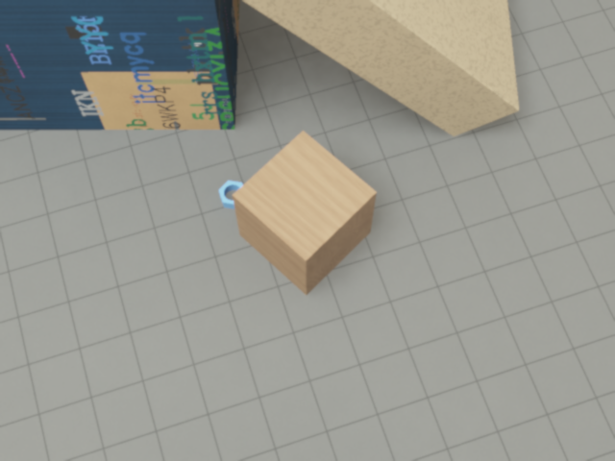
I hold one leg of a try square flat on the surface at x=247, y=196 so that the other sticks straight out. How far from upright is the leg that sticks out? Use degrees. 0°
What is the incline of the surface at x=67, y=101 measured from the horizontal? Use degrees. 90°
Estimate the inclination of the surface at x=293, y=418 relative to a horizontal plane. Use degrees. 0°
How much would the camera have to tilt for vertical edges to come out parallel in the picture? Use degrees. 67°
